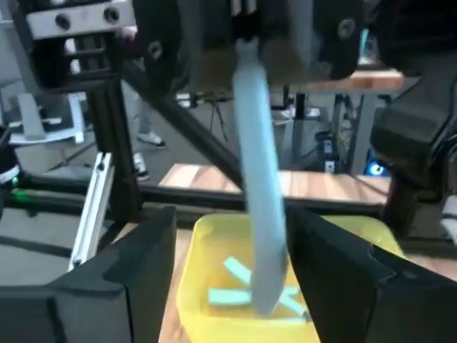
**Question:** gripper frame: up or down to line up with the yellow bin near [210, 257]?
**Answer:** Down.

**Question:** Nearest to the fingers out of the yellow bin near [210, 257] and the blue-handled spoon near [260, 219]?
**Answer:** The blue-handled spoon.

